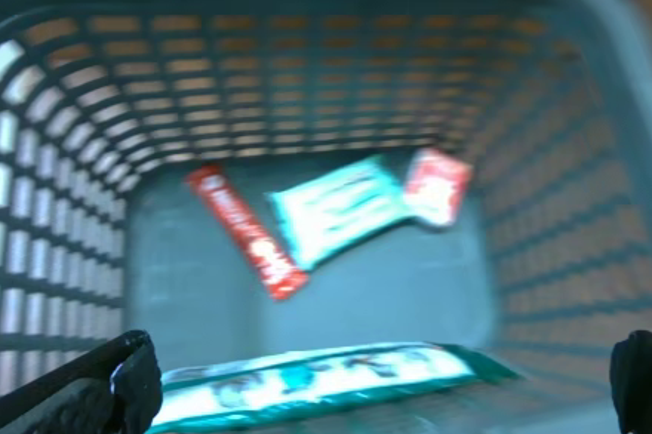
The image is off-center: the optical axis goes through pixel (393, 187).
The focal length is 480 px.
How is the pale green packet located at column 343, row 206 positioned relative to the gripper's fingertips? Answer with x, y, z in cm, where the camera axes are x forward, y right, z down. -> (38.7, -4.9, -1.5)
